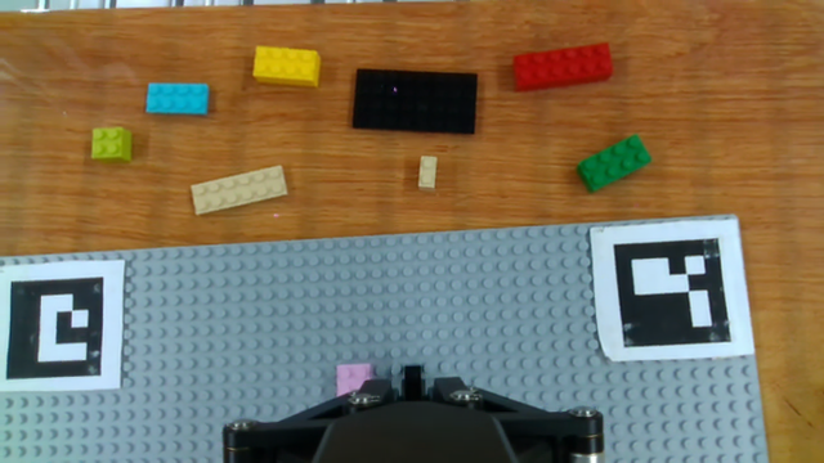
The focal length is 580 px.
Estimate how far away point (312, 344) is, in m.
0.29
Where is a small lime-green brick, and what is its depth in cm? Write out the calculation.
Position in the image: (112, 136)
Endpoints: (92, 144), (130, 144)
Span in the image = 130 - 92 = 38 px
Physical span ≈ 1.9 cm
Depth = focal length · physical span / span in the image = 580 · 1.9 / 38 = 29.0 cm
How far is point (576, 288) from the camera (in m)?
0.29
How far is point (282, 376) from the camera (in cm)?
29.2
